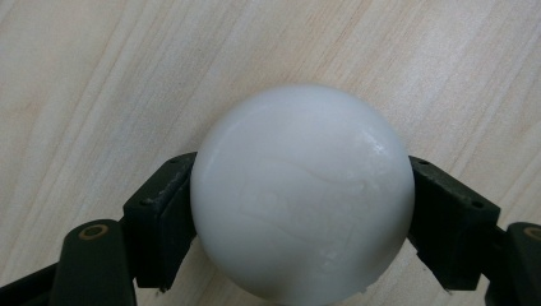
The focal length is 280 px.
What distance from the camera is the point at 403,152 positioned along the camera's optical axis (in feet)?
0.252

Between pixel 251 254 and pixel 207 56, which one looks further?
pixel 207 56

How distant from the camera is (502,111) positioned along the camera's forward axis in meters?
0.109

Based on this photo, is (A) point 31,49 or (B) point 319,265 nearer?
(B) point 319,265

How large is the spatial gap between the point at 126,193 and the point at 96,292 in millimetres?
68

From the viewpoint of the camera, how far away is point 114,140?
0.356 ft

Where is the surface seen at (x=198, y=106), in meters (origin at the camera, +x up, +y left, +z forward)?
(0.018, 0.028, 0.108)

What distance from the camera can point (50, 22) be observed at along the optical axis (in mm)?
105

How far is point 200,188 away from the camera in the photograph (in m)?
0.075

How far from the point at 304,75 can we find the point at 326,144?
0.046m

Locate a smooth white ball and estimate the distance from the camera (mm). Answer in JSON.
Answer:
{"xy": [299, 190], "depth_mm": 71}

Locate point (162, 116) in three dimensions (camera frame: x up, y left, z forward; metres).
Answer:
(0.014, 0.042, 0.108)

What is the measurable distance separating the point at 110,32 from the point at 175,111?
0.039m

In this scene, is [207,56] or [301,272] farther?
[207,56]

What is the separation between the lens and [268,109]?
0.244ft

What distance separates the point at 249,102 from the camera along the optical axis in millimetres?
77

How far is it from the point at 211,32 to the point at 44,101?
71 millimetres

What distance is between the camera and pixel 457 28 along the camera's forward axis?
10.7 centimetres
